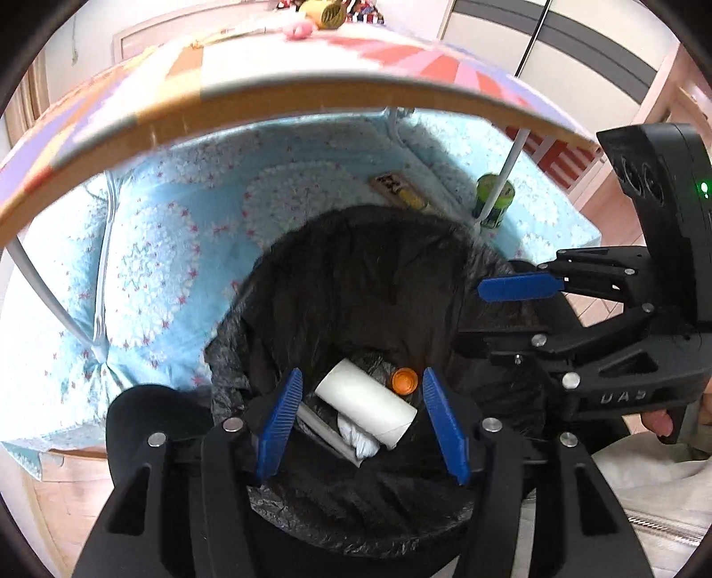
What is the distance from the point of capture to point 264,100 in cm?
7.9

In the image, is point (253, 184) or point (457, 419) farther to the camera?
point (253, 184)

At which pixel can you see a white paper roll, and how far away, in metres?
(365, 403), 0.270 metres

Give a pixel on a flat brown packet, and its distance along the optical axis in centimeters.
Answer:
(401, 191), 46.1 centimeters

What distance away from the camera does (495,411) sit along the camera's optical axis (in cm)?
20.7

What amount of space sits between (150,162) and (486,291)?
0.651m

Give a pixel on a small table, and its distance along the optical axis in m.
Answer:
[285,94], 0.081 m

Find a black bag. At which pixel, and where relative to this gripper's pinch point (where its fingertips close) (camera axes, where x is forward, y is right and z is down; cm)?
(356, 276), offset (9.4, -0.5, -5.8)

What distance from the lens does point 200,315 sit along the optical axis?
29.3 cm

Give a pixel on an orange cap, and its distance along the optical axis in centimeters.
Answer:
[404,381], 30.9 centimeters

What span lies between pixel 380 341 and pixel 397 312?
0.046 metres

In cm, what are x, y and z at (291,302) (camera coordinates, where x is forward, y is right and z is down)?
(19.2, -5.2, -0.1)

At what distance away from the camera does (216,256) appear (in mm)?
327

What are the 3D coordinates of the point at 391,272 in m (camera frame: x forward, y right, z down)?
(0.234, 0.025, -0.027)

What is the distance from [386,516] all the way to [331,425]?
143mm

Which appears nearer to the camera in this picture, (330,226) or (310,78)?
(310,78)

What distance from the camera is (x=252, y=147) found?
17.25 inches

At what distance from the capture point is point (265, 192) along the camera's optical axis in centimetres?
39.0

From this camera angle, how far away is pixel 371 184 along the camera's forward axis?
0.451 m

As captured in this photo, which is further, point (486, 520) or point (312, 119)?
point (312, 119)

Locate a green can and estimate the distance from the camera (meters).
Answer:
(503,203), 0.430 meters

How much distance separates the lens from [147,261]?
0.999 feet

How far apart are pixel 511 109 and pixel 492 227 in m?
0.382
